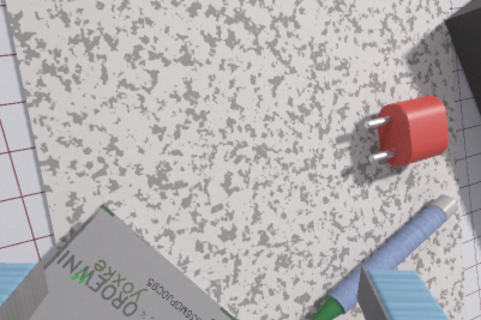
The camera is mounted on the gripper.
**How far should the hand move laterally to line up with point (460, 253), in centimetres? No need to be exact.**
16 centimetres to the right

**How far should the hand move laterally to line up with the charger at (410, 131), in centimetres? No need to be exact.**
10 centimetres to the right

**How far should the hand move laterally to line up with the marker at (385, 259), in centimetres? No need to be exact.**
10 centimetres to the right

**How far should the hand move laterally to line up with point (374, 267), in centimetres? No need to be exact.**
9 centimetres to the right

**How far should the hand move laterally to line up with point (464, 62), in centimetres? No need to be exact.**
15 centimetres to the right

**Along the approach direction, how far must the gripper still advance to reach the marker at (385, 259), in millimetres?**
125 millimetres

